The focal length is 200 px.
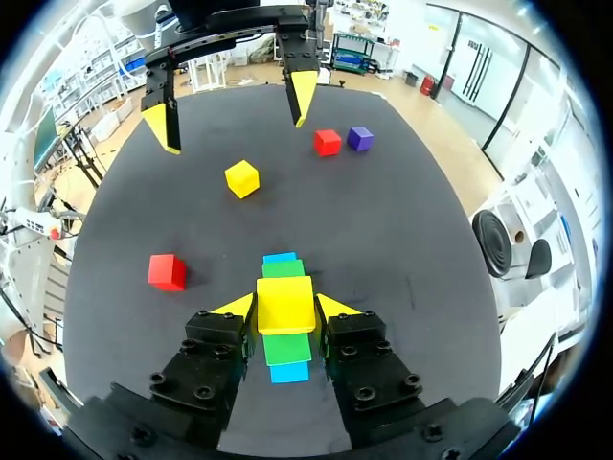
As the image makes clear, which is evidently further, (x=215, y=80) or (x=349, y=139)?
(x=215, y=80)

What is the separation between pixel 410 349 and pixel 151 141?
537 mm

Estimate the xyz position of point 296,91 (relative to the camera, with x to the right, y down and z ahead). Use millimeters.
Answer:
(2, -85, 112)

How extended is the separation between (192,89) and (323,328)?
324.6cm

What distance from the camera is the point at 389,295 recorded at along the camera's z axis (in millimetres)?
194

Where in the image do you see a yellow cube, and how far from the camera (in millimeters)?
(284, 303), 107 millimeters

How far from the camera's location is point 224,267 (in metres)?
0.20

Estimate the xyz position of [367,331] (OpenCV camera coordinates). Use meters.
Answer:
(0.030, 0.044, 0.069)

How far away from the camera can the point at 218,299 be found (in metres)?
0.18

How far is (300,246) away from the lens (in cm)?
22.1

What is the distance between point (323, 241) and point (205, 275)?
0.14m

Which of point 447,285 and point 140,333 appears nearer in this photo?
point 140,333

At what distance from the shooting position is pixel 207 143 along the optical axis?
0.31 meters

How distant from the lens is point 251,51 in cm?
269.1

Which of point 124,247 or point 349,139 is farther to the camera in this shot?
point 349,139

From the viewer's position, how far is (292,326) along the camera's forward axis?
3.87 inches

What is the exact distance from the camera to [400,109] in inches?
85.43

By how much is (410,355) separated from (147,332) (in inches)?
11.26
